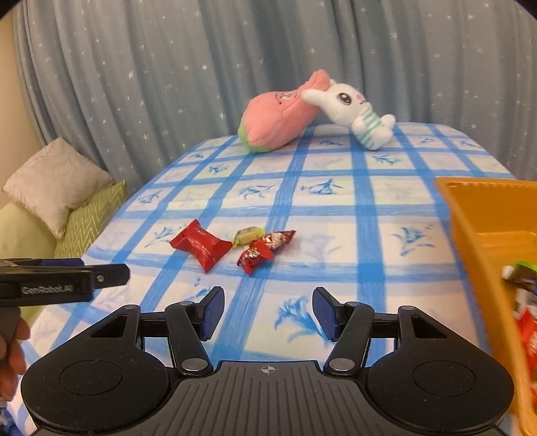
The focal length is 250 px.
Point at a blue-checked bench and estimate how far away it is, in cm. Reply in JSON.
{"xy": [335, 207], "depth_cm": 32.5}
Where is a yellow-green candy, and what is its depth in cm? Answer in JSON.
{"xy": [247, 235], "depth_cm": 29.8}
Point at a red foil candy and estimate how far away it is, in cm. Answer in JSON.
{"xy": [265, 249], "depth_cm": 26.5}
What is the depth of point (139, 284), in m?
0.284
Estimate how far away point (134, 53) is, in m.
0.623
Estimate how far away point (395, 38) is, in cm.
42.7
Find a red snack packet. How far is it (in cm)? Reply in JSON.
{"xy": [200, 244], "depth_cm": 28.0}
